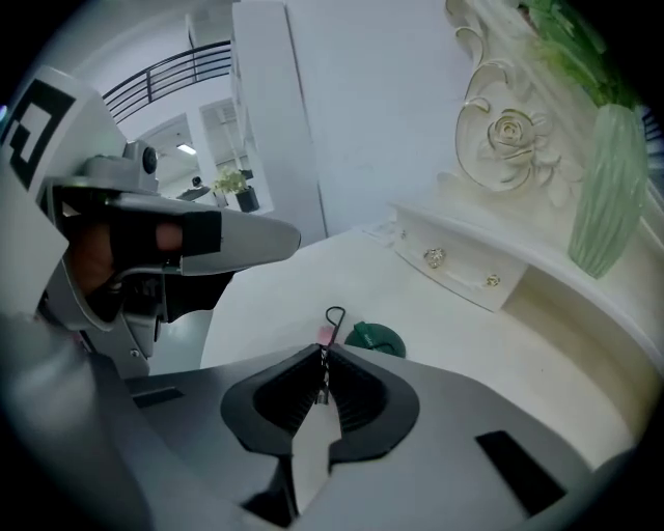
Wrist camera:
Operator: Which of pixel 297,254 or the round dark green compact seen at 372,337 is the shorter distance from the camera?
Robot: I'd say the round dark green compact seen at 372,337.
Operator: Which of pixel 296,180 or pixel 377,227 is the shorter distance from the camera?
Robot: I'd say pixel 377,227.
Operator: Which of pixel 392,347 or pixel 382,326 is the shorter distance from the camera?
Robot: I'd say pixel 392,347.
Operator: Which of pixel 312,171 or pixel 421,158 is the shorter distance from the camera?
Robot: I'd say pixel 421,158.
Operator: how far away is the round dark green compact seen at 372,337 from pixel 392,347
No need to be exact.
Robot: About 2 cm apart.
